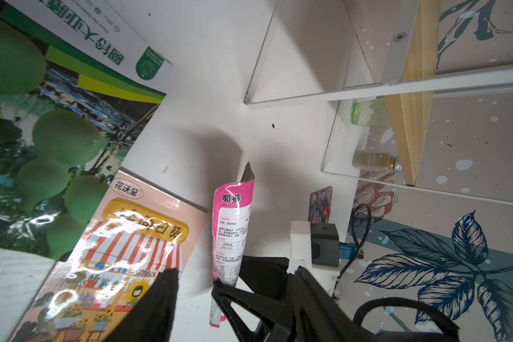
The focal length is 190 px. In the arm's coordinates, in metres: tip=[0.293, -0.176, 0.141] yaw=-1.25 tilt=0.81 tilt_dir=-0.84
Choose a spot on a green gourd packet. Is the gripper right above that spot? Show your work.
Green gourd packet: pixel (40, 133)
Going straight down, the gripper lands at: (143, 205)
Error right in the picture: about -0.063 m
Error up in the picture: about 0.065 m
Picture right, in the arm's axes = (cos(yaw), sin(yaw)) = (cos(-1.25), sin(-1.25)) = (0.315, -0.949)
Picture up, in the arm's axes = (-sin(yaw), cos(yaw)) = (0.949, 0.315)
Move = error right * picture right + error up * picture up = -0.063 * (0.315, -0.949) + 0.065 * (0.949, 0.315) = (0.042, 0.080) m
Goal = tip + move = (0.293, -0.176) + (0.042, 0.080) = (0.335, -0.096) m
Length of the move = sqrt(0.042^2 + 0.080^2) = 0.090 m
Lined up (within 0.02 m)? 0.090 >= 0.02, so no
